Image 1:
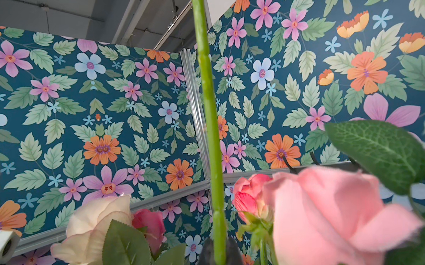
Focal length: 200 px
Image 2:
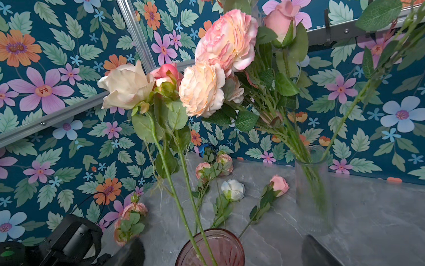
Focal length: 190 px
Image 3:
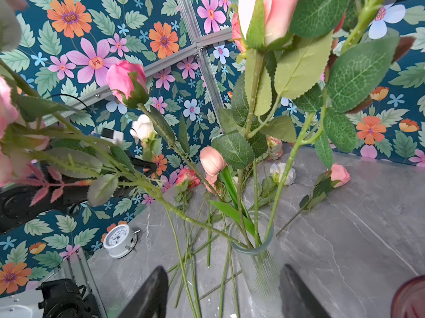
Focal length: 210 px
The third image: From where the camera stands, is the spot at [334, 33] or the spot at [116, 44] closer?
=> The spot at [334, 33].
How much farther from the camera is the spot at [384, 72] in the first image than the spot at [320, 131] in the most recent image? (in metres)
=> 0.22 metres.
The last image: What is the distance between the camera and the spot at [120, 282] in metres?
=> 0.56 metres.
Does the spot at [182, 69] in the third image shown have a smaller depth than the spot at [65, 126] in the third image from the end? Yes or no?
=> No.
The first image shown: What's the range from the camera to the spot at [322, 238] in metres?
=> 0.07 metres.
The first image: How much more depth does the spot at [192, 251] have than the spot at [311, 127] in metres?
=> 0.26 metres.
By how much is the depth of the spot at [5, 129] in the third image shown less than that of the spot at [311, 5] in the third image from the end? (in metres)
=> 0.37 metres.
